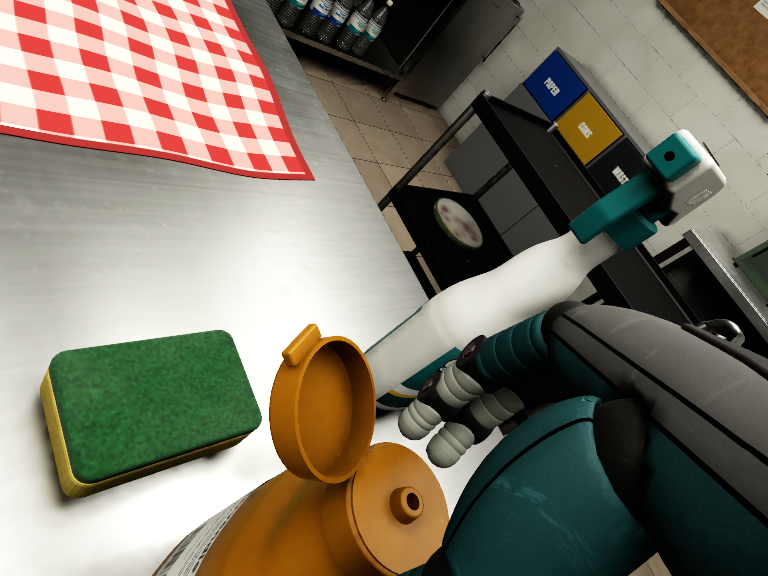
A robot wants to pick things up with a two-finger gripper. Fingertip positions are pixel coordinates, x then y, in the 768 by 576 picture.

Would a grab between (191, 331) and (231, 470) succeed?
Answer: Yes

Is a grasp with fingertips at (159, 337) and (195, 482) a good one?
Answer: Yes

